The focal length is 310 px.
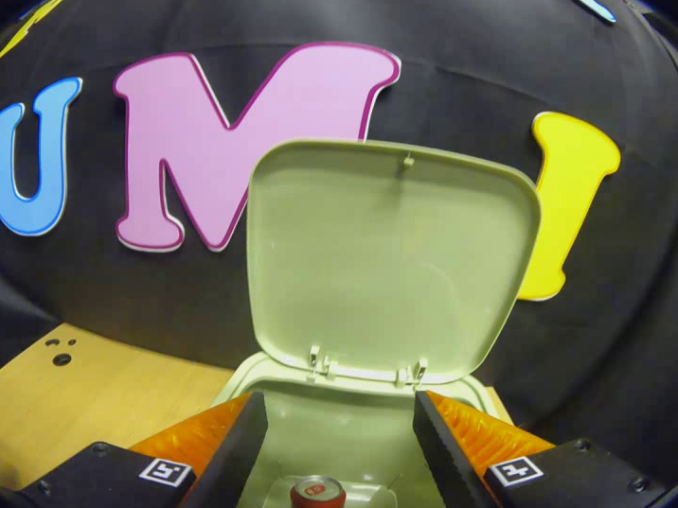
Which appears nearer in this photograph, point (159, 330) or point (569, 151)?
point (569, 151)

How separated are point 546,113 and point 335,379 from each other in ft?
1.263

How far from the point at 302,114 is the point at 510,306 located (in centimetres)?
27.3

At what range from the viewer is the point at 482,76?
0.821ft

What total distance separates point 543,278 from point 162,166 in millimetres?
526

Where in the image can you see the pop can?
(317, 503)

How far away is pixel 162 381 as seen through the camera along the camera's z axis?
48.1 cm

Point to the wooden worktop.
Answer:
(92, 393)

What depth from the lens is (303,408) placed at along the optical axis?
228 mm

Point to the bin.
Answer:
(347, 449)

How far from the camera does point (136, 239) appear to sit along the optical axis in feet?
1.176

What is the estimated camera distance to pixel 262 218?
0.606ft

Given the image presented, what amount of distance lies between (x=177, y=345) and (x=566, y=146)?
0.705 meters

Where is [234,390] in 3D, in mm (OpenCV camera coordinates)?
(-73, 107, 185)

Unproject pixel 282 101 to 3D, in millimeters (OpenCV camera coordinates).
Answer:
(-57, -178, 275)

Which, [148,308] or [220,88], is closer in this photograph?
[220,88]

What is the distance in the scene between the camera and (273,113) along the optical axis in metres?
0.281

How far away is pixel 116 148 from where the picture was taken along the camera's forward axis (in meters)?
0.296

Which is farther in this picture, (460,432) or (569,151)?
(569,151)

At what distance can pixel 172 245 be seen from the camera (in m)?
0.362
